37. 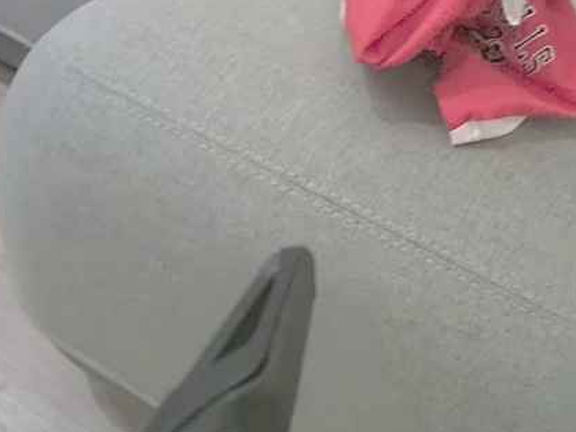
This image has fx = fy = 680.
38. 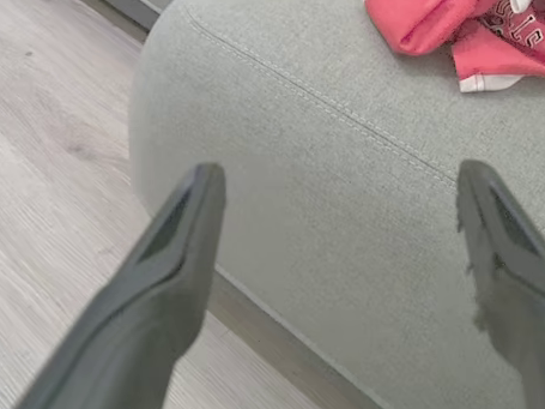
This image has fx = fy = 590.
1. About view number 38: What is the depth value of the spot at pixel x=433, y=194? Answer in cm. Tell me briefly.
The spot at pixel x=433, y=194 sits about 38.5 cm away.
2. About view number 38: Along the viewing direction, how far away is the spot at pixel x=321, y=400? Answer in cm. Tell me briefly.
About 63.0 cm.
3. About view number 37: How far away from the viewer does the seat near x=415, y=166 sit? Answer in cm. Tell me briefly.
About 35.5 cm from the camera.
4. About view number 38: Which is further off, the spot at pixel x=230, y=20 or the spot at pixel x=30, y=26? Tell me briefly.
That would be the spot at pixel x=30, y=26.
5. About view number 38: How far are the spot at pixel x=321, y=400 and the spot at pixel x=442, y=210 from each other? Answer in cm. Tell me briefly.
I'd say 31.9 cm.
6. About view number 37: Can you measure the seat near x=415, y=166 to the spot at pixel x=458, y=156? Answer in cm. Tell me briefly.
Looks like 2.5 cm.
